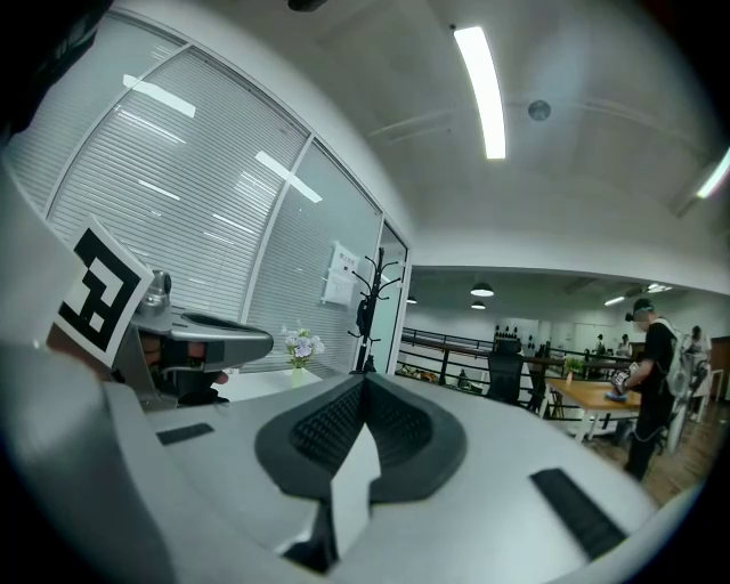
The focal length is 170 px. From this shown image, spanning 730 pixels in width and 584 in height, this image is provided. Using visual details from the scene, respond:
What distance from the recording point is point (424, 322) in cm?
623.8

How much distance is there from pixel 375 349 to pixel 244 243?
1794 millimetres

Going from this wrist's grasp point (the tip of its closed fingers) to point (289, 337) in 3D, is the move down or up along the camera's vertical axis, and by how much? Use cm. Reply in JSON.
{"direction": "down", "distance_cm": 16.2}

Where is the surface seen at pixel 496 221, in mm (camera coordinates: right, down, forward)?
(1926, -992, 2053)

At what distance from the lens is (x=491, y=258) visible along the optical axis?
2.032 m

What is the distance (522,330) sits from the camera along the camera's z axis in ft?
18.305

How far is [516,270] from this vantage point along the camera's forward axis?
189.8 cm

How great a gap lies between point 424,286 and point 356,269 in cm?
535.7

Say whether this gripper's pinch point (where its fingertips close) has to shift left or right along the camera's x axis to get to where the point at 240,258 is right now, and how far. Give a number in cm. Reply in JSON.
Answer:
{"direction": "left", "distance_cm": 62.9}

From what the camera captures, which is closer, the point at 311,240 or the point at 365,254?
the point at 311,240

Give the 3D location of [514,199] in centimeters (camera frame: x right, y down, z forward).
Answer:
(226.9, -137.2, 192.4)

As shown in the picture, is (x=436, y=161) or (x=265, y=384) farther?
(x=436, y=161)

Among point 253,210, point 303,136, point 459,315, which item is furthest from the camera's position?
point 459,315

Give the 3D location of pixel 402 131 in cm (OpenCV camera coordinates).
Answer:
(48.0, -203.2, 172.3)

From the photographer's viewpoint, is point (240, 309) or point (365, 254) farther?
point (365, 254)

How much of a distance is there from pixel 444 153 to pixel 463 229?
45.77 inches

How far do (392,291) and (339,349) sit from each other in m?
1.155

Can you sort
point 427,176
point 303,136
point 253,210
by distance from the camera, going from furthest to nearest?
point 427,176, point 303,136, point 253,210

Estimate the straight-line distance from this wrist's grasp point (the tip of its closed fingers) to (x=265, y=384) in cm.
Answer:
89.2

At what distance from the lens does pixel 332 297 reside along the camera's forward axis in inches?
51.12

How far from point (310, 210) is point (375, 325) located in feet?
4.710

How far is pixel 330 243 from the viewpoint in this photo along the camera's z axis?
1.253 metres

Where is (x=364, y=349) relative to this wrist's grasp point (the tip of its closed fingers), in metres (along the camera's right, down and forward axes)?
(0.005, 0.389, 1.123)

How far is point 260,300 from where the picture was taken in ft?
2.861

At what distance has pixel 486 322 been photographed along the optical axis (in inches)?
211.45

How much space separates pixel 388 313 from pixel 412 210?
1626 millimetres

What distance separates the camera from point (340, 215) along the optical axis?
4.310 feet
